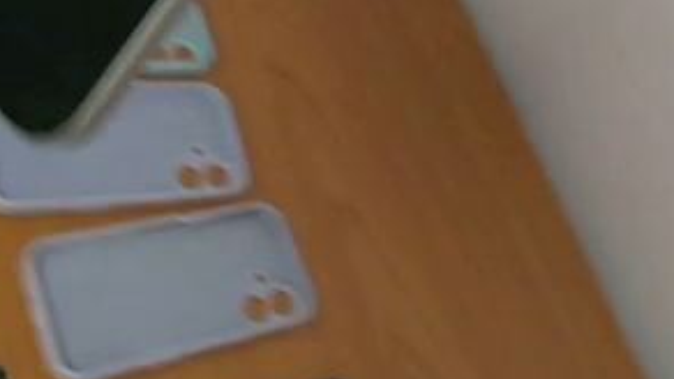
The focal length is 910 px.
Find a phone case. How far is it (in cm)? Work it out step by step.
Location: (135, 296)
Endpoints: (34, 319), (296, 251)
Size in pixels = √((296 − 34)² + (319 − 251)²) = 271 px
Real size ≈ 15.4 cm
Distance from the camera = focal length × real size ÷ size in pixels = 910 × 15.4 ÷ 271 = 51.7 cm
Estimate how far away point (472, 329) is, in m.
0.589
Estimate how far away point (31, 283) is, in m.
0.446
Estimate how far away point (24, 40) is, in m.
0.164
